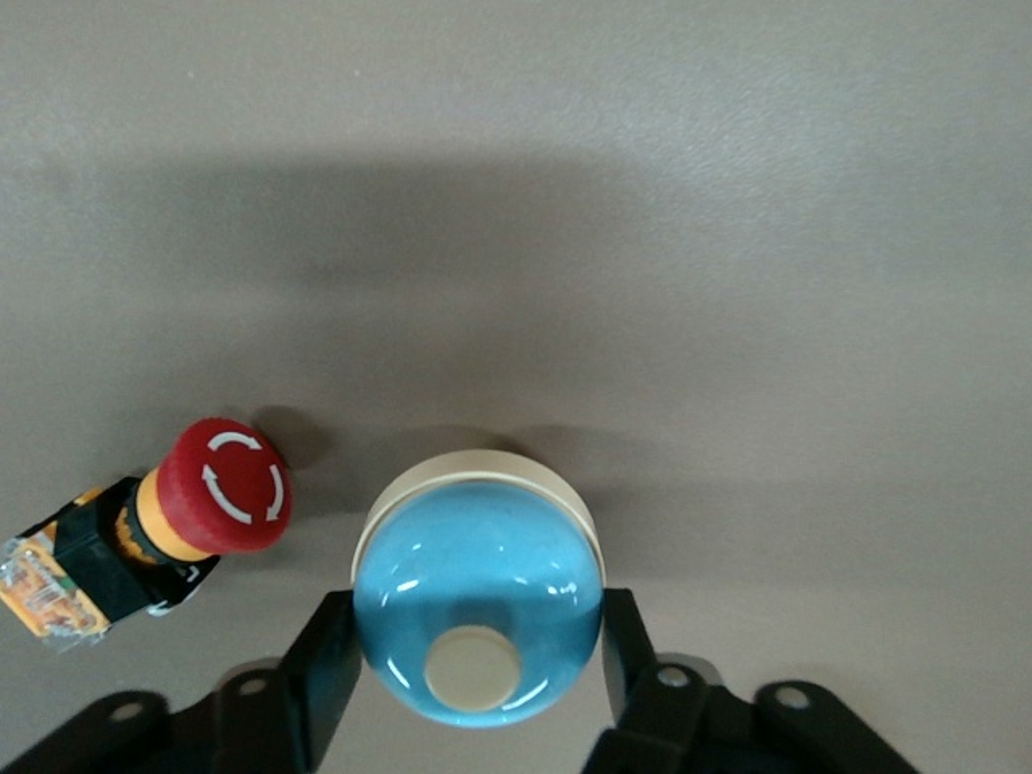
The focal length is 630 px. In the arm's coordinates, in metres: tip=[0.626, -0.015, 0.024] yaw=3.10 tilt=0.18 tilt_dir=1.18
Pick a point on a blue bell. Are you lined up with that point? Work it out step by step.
Blue bell: at (479, 607)
Spot straight below the gripper: (478, 616)
Error right in the picture ≈ 0.005 m
Error up in the picture ≈ 0.027 m
Picture right, in the arm's axes = (cos(yaw), sin(yaw)) = (cos(3.10), sin(3.10)) = (-0.999, 0.042)
Picture up, in the arm's axes = (-sin(yaw), cos(yaw)) = (-0.042, -0.999)
Move = error right × picture right + error up × picture up = 0.005 × (-0.999, 0.042) + 0.027 × (-0.042, -0.999) = (-0.006, -0.027) m
Target = tip + move = (0.626, -0.015) + (-0.006, -0.027) = (0.620, -0.042) m
Length of the move = √((-0.006)² + (-0.027)²) = 0.028 m
Lined up (within 0.02 m)? 0.028 ≥ 0.02, so no
